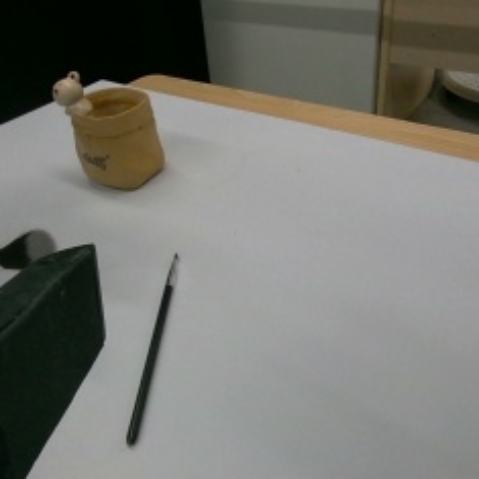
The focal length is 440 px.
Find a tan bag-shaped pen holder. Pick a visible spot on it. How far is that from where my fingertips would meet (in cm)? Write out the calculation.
Where the fingertips would meet: at (295, 260), depth ≈ 11.2 cm
Tan bag-shaped pen holder: at (121, 155), depth ≈ 40.6 cm
Ahead = object depth - fingertip depth = 40.6 - 11.2 = 29.4 cm
Right of the fingertips ≈ -13.6 cm
Down from the fingertips ≈ -7.8 cm
Distance = √(ahead² + right² + down²) = √(29.4² + (-13.6)² + (-7.8)²) = 33.3 cm
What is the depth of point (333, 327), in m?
0.278
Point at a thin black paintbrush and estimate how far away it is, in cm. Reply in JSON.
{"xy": [172, 272], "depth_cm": 32.9}
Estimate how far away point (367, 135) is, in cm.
51.1
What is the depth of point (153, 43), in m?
1.398
